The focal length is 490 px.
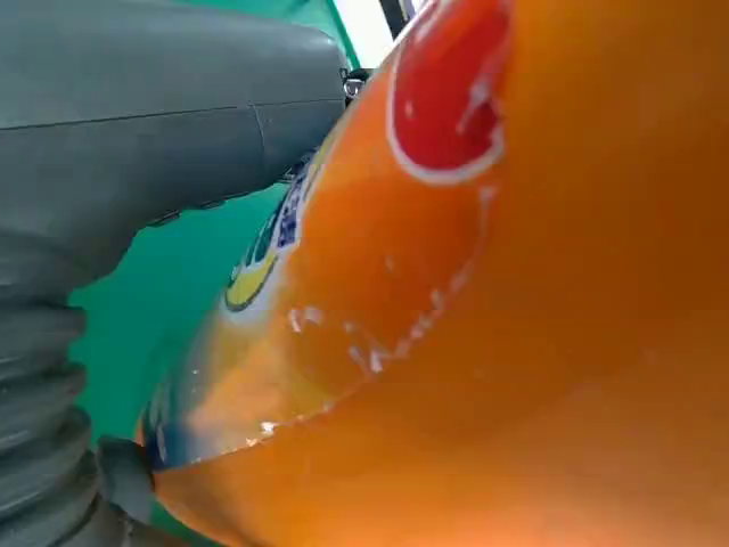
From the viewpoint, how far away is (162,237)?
397 mm

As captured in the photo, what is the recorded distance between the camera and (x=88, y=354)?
332 mm

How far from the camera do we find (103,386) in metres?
0.34

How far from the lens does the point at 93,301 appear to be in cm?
34.1

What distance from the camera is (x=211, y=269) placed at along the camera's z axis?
17.34 inches

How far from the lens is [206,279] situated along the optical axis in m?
0.43
